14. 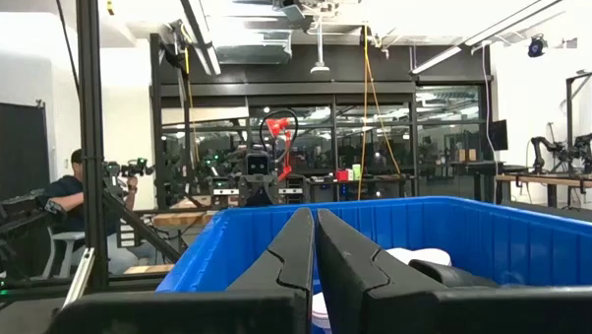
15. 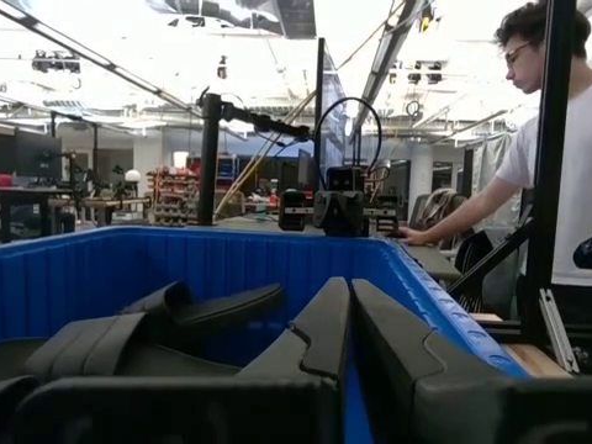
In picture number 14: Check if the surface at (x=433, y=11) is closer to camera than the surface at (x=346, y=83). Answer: yes
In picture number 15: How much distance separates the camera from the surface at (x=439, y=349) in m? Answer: 0.07
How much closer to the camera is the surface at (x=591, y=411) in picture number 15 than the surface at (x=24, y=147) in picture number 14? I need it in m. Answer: 3.26
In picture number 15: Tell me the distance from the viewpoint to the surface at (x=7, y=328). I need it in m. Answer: 0.42
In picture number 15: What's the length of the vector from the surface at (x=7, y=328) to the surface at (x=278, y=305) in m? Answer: 0.34
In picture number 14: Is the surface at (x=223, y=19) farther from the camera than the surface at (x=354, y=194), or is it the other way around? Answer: surface at (x=354, y=194)
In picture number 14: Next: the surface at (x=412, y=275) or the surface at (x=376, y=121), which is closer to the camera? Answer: surface at (x=412, y=275)
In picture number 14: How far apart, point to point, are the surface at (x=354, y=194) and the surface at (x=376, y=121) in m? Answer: 1.31
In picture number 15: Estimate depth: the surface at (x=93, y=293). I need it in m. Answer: 0.57
